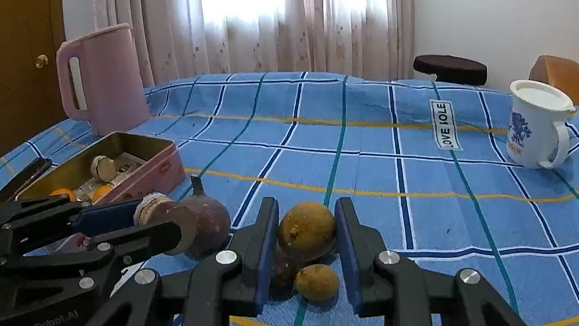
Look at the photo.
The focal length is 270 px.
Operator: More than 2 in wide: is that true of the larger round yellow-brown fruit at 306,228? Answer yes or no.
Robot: No.
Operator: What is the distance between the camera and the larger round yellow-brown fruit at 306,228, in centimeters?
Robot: Roughly 10.6 cm from the viewpoint.
